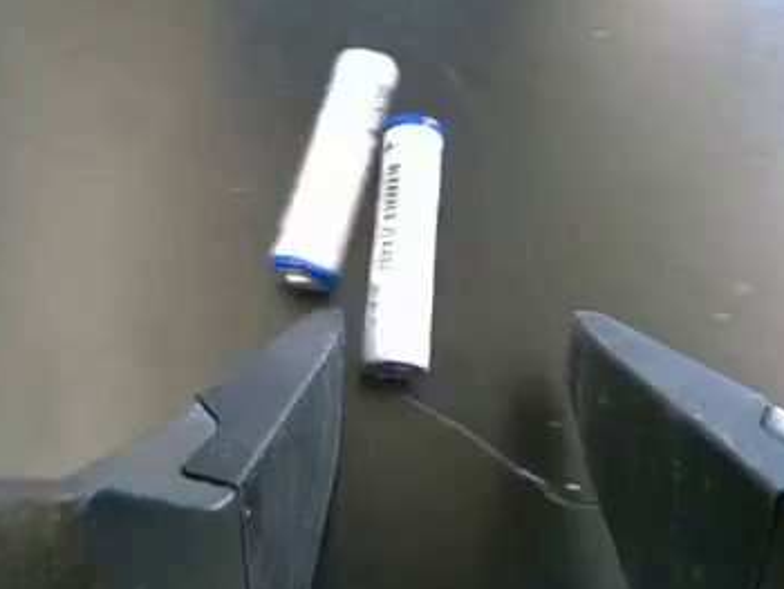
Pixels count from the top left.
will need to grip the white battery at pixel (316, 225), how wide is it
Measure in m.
0.011 m
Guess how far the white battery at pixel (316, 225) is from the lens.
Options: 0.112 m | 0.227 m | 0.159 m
0.112 m
